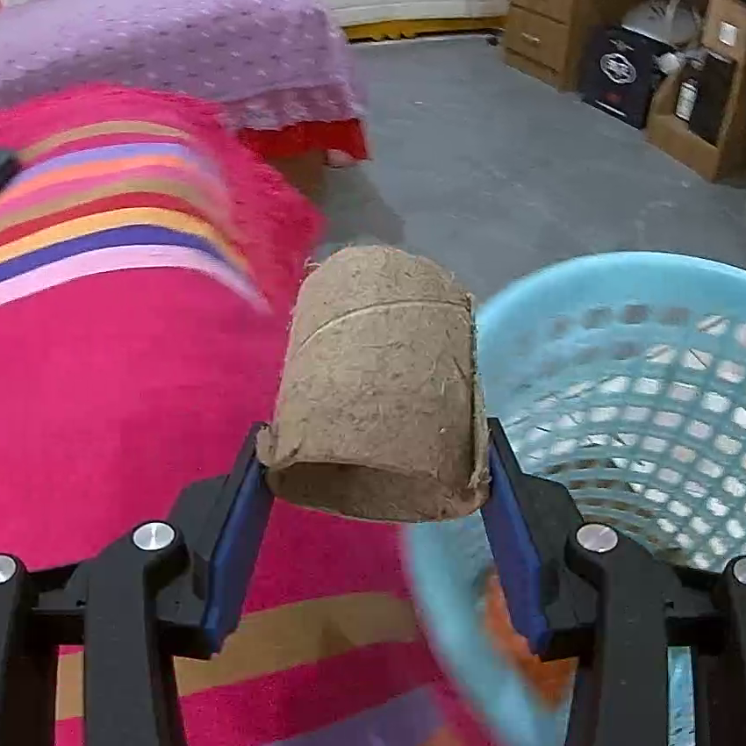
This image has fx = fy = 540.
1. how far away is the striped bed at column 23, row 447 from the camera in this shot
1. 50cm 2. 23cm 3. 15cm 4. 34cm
3
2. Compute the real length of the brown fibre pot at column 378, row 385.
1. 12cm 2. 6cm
2
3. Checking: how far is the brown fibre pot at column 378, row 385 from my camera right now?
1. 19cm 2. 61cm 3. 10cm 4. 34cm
3
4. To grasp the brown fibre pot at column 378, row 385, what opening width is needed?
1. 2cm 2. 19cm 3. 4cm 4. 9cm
3
